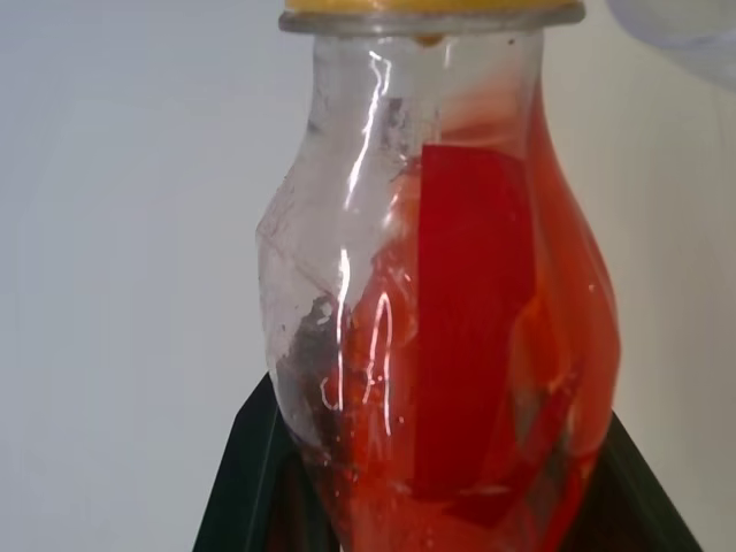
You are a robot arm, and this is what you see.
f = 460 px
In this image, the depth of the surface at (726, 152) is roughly 0.225 m.
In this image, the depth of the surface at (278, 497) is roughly 0.058 m.
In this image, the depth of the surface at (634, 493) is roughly 0.059 m.
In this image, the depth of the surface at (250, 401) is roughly 0.072 m.
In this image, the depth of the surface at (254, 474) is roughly 0.060 m.
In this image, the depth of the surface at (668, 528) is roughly 0.059 m.
